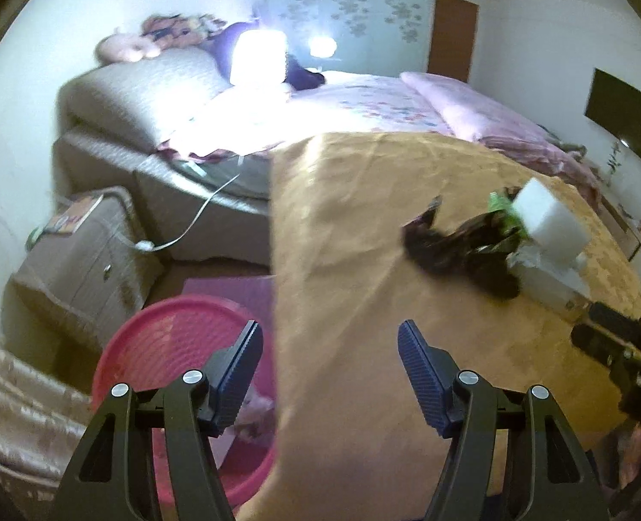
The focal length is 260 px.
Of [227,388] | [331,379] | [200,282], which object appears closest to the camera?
[227,388]

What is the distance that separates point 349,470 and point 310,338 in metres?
0.086

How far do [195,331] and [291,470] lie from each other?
185 mm

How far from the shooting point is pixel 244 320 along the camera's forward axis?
0.762 ft

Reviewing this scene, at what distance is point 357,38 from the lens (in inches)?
97.71

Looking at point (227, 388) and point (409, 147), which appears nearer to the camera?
point (227, 388)

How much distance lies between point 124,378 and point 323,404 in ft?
0.747

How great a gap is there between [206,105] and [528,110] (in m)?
3.187

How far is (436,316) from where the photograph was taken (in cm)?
17.4

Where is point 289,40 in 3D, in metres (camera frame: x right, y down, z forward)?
(-0.422, -2.826, 2.519)

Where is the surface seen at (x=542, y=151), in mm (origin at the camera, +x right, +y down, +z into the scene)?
(817, -406, 655)

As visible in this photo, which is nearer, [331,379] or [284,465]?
[284,465]

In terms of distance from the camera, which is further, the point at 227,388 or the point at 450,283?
the point at 450,283

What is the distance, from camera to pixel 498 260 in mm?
176

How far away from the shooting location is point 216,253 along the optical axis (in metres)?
0.930

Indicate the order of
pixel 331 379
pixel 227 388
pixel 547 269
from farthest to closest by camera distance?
pixel 547 269
pixel 331 379
pixel 227 388

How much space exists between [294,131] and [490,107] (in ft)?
3.267

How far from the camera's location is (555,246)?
0.173 metres

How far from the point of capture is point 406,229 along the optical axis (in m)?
0.200

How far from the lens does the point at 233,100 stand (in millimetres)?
990

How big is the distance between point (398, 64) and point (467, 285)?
369.9 cm

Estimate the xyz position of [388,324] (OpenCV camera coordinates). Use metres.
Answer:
(0.046, 0.043, 0.170)

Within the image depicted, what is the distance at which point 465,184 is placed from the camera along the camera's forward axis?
1.002ft
